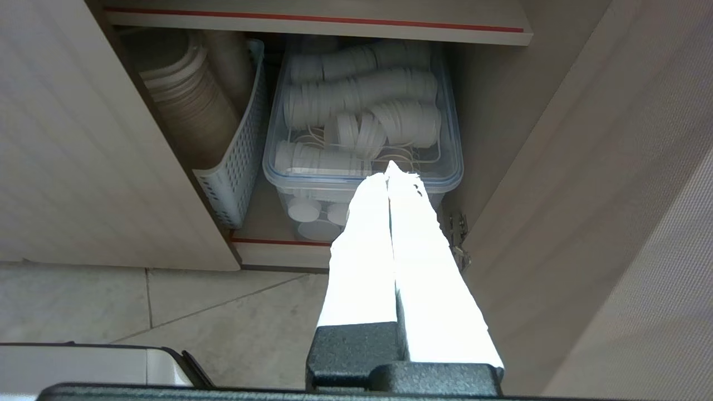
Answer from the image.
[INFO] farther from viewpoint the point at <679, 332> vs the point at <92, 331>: The point at <92, 331>.
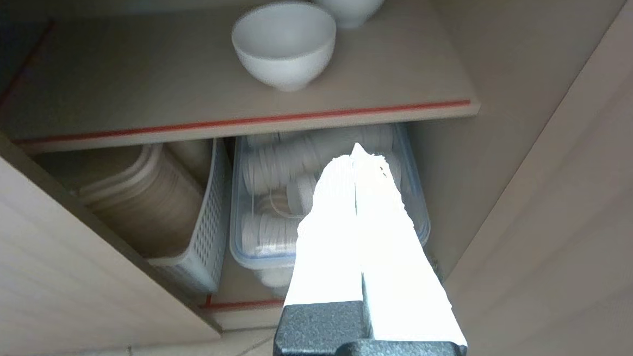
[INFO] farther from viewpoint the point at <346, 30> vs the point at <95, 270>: The point at <346, 30>.
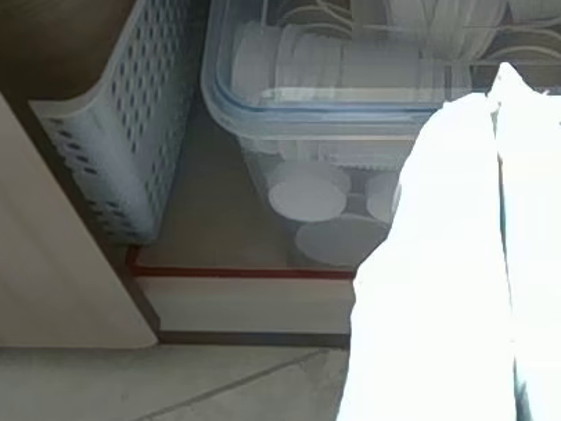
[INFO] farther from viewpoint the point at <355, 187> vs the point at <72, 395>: The point at <72, 395>.
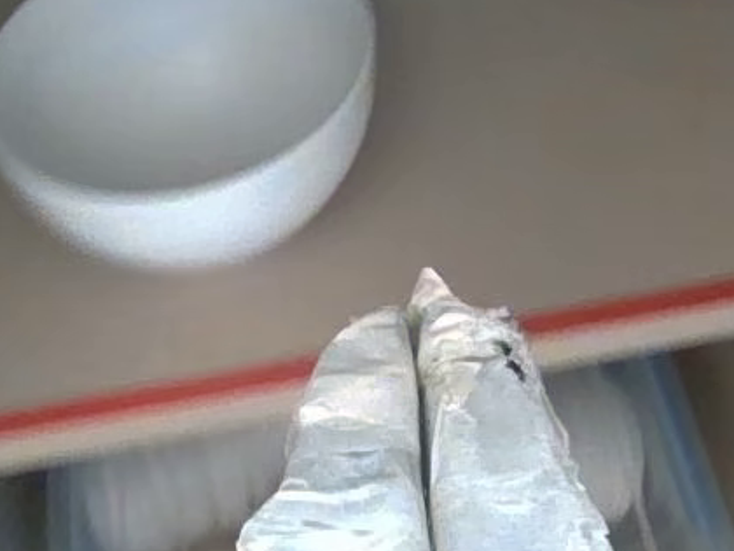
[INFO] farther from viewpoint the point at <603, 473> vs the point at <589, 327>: The point at <603, 473>.
